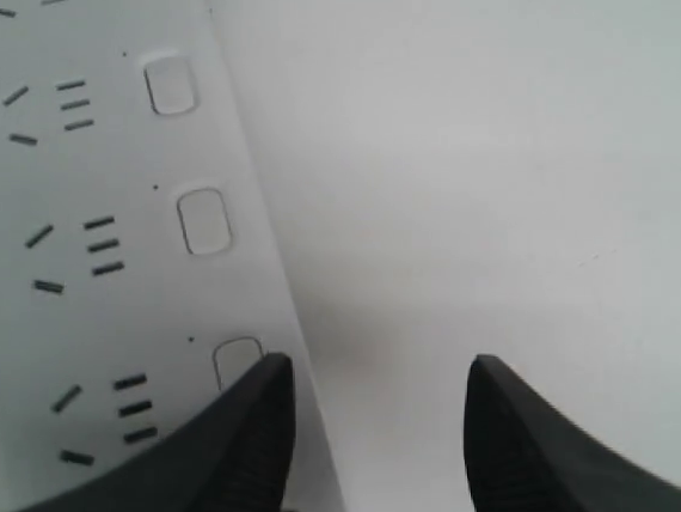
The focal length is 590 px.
Which lateral side of the fingertips, as seen in the photo, is the switch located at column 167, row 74 on?
a. right
b. left
b
Should the gripper be moved down or up in the picture so that it moves away from the strip?
a. up
b. down
b
On screen, must the strip move down or up to reach the switch?
a. up
b. down
a
In the wrist camera image, does the strip need to be moved right or left to be at the switch?
a. left
b. right
b
